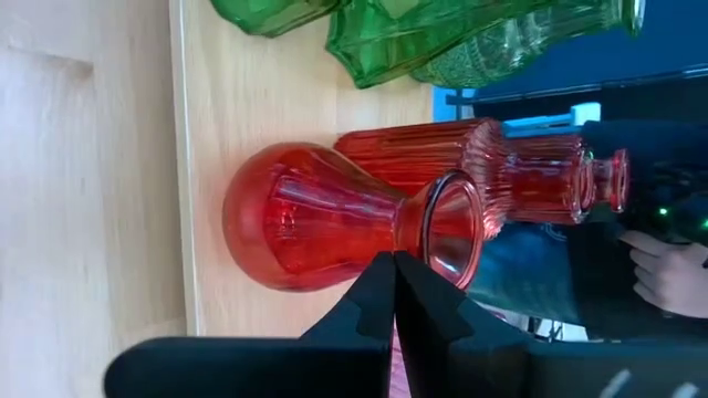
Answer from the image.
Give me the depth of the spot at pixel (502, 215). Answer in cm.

16.4 cm

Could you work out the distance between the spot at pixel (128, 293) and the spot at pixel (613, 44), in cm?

230.5 cm

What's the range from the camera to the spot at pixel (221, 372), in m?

0.035 m

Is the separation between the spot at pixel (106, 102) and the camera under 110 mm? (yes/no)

no

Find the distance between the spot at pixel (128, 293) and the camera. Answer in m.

0.177 m

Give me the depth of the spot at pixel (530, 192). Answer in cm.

16.0 cm

